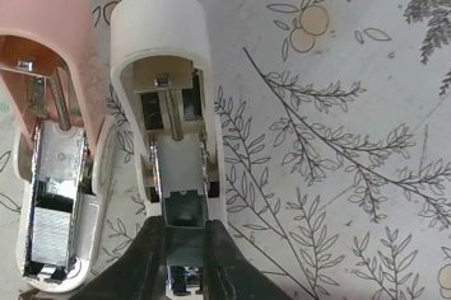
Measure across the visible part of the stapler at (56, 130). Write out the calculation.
Physical size ≈ 3.0 cm
Endpoints: (15, 137), (113, 121)
Size in pixels = sqrt((113 - 15)^2 + (137 - 121)^2) = 99 px
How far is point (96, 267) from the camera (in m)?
0.182
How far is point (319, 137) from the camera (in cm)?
17.4
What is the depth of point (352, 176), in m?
0.176
